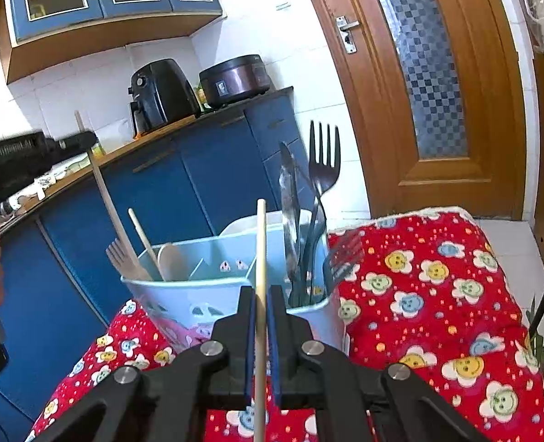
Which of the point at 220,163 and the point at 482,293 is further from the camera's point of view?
the point at 220,163

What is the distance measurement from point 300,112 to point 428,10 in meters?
0.85

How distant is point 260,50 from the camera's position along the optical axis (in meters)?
1.28

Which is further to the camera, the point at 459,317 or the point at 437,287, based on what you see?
the point at 437,287

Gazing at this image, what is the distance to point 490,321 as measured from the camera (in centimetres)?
20.4

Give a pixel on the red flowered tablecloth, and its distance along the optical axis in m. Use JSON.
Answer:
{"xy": [431, 294], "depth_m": 0.274}

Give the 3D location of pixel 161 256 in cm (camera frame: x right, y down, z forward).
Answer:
(-8.6, 2.8, 20.5)

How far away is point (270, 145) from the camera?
121.1cm

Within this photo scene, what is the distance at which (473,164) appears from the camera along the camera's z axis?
1.03m

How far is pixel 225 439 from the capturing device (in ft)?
0.63

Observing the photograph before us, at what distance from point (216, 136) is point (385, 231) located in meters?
0.73

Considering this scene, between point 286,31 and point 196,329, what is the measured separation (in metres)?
1.39

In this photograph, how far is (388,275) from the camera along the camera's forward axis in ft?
1.07

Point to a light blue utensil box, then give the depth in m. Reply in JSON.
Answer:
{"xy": [207, 294], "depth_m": 0.198}

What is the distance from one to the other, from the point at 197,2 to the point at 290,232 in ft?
4.71

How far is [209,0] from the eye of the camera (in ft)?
3.67

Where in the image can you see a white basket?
[241, 225]

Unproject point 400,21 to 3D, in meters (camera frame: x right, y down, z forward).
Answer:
(0.557, -0.840, 0.872)

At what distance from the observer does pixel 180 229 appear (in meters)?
0.83

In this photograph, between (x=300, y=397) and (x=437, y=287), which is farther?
(x=437, y=287)
